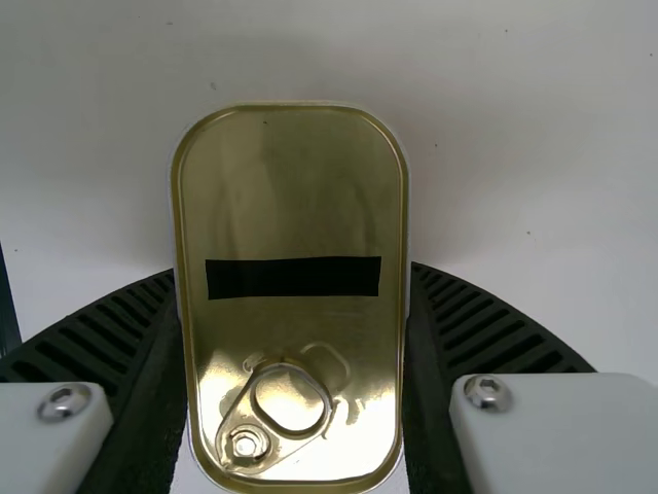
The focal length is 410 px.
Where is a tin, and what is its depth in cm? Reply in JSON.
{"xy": [288, 205], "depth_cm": 9.0}
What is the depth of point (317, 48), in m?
0.13
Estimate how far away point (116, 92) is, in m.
0.14
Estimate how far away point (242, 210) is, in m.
0.09
